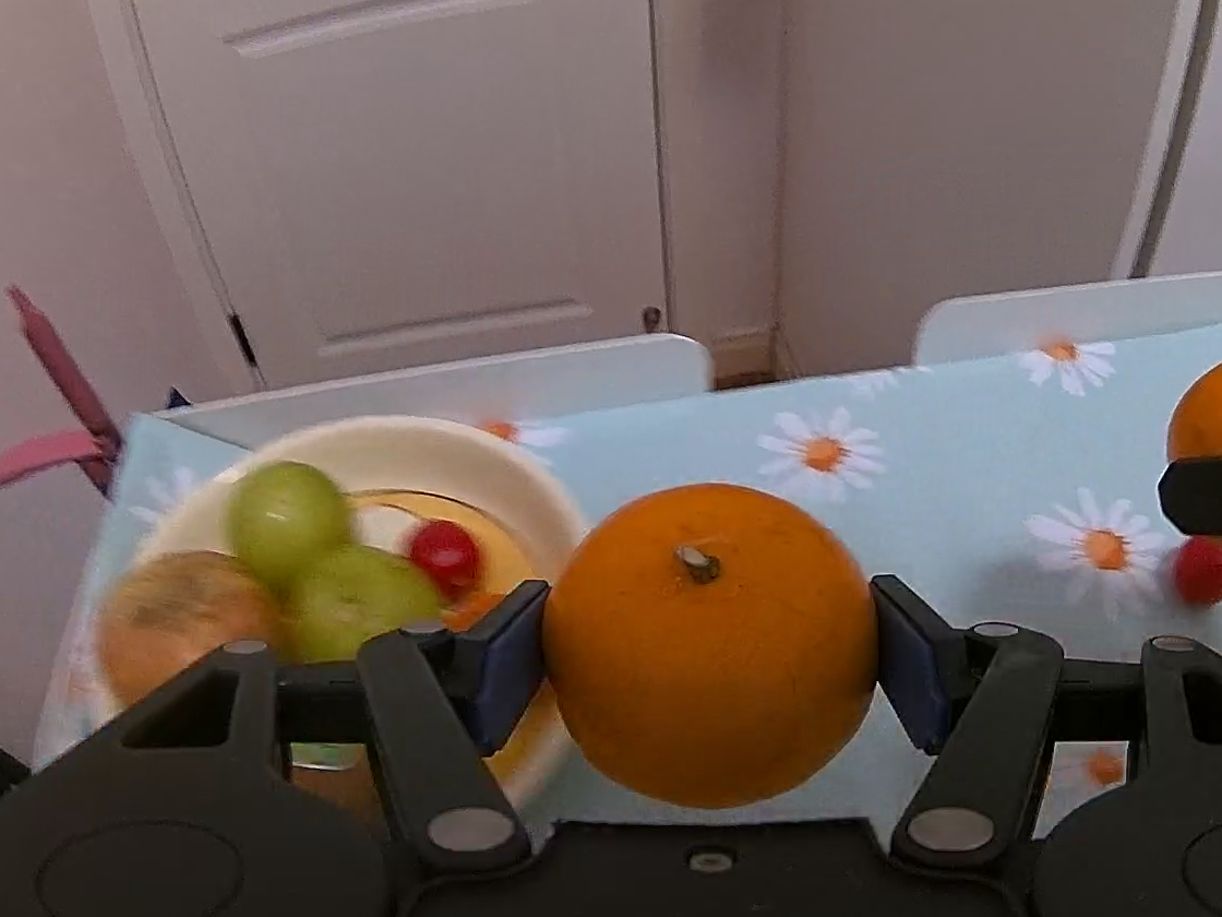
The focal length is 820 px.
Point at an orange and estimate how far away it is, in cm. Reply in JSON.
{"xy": [711, 633], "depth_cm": 11.8}
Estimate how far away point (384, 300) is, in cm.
127.6
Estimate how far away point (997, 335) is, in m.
0.39
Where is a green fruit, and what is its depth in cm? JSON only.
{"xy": [360, 593], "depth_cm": 23.9}
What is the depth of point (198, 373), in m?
1.18
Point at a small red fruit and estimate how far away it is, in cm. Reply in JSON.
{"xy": [1202, 569], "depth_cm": 27.6}
